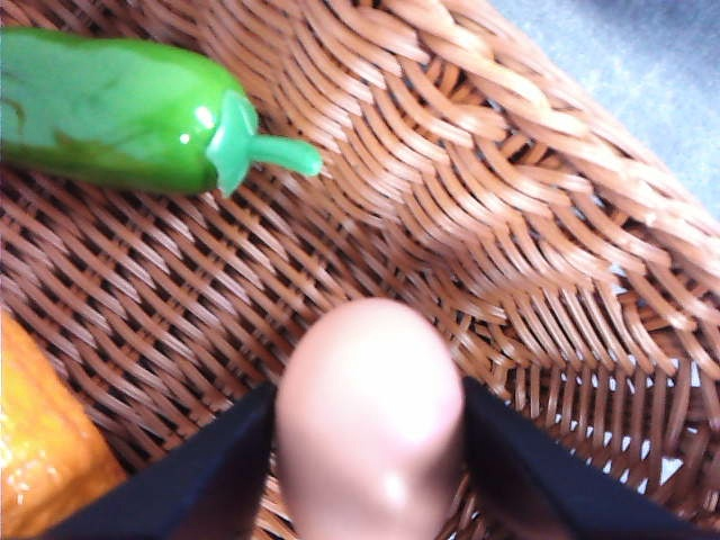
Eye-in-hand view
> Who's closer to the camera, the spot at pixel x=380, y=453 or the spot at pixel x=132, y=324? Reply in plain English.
Of the two, the spot at pixel x=380, y=453 and the spot at pixel x=132, y=324, the one nearest the camera is the spot at pixel x=380, y=453.
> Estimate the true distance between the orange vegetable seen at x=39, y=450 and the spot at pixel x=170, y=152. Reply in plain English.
Measured point to point, the orange vegetable seen at x=39, y=450 and the spot at pixel x=170, y=152 are 63 mm apart.
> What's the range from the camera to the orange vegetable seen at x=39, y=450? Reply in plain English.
The estimated depth of the orange vegetable seen at x=39, y=450 from the camera is 99 mm.
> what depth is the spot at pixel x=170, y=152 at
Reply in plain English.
The depth of the spot at pixel x=170, y=152 is 104 mm.
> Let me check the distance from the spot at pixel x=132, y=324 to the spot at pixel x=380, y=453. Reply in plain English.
Measured point to point, the spot at pixel x=132, y=324 and the spot at pixel x=380, y=453 are 80 mm apart.
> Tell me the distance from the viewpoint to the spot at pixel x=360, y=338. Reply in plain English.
From the look of it, the spot at pixel x=360, y=338 is 106 mm from the camera.
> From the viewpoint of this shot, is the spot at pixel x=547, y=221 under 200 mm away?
yes
